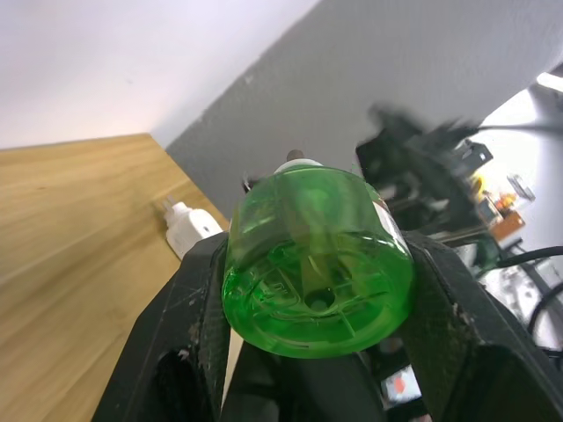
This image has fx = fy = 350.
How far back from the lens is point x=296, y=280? Around 3.0 inches
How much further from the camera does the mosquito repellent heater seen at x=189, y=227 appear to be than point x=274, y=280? Around 12.4 inches
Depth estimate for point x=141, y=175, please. Around 17.7 inches
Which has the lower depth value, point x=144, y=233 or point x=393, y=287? Point x=393, y=287
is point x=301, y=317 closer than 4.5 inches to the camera Yes
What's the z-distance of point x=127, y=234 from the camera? Around 13.9 inches
